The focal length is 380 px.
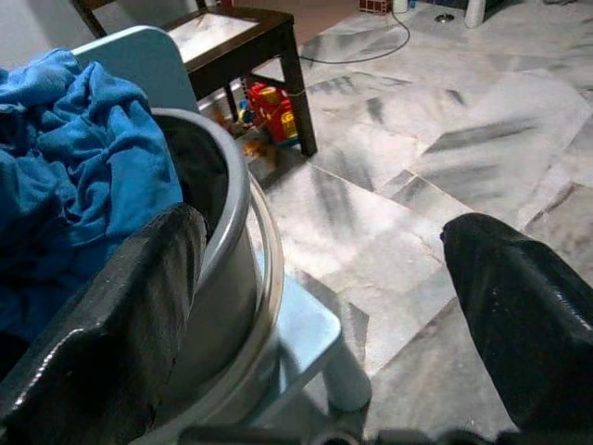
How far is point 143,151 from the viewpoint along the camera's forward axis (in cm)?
28.7

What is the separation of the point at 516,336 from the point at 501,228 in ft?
0.075

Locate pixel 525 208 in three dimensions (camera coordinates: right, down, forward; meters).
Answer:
(0.575, -0.031, 0.929)

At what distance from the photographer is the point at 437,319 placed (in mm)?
795

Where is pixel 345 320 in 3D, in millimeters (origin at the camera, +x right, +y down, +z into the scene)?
(109, 222, 830)

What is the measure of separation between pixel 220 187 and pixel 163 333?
0.277 meters

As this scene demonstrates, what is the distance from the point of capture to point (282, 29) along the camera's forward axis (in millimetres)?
938

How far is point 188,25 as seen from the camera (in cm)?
106.4

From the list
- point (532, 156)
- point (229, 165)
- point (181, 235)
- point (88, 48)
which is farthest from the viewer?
point (532, 156)

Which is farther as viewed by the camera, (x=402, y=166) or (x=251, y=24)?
(x=402, y=166)

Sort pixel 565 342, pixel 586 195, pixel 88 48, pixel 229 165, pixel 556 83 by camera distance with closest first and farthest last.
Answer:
pixel 565 342 → pixel 229 165 → pixel 88 48 → pixel 586 195 → pixel 556 83

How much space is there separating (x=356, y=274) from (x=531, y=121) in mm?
751

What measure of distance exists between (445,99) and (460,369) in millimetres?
914

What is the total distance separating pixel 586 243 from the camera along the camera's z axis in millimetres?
843

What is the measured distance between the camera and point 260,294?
15.35 inches

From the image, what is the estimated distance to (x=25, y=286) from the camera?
0.727ft

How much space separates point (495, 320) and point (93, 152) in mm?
277

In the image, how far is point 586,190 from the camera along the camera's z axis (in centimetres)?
93.0

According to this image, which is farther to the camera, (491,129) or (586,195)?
(491,129)

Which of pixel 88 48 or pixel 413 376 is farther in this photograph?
pixel 413 376

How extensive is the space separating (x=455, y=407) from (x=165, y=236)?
763mm

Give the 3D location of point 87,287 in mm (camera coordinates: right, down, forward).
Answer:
(-36, 12, 65)

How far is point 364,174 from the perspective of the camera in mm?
1109
